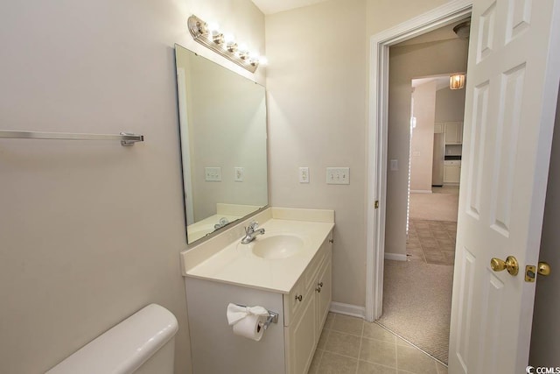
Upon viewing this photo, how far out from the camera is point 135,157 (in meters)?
1.06

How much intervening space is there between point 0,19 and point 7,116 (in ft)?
0.82

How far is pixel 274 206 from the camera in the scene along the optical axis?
7.33ft

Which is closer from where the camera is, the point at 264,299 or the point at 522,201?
the point at 522,201

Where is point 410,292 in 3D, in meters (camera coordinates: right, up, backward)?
(1.23, -0.99, -2.44)

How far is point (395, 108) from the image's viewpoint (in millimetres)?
2971

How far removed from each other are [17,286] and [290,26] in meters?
2.12

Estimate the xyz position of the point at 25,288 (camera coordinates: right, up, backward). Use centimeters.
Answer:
(-73, -29, -75)

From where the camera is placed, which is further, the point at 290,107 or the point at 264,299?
the point at 290,107

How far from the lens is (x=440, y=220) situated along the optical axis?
188 inches

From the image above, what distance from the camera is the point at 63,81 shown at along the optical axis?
819mm

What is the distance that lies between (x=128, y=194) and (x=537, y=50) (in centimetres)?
147

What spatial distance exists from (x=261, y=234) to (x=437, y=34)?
2.65 metres

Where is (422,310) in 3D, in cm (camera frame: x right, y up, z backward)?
(118, -103, -216)

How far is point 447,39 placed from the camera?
2734 millimetres

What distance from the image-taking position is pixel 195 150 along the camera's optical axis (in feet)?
4.65

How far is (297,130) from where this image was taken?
2.06 meters

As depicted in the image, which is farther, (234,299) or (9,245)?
(234,299)

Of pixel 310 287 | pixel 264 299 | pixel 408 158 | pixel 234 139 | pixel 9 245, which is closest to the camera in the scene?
pixel 9 245

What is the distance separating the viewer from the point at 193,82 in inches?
54.0

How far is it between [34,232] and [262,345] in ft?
3.29

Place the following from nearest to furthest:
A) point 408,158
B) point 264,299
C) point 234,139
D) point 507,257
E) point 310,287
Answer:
point 507,257 < point 264,299 < point 310,287 < point 234,139 < point 408,158

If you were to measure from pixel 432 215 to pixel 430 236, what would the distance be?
1.37 metres
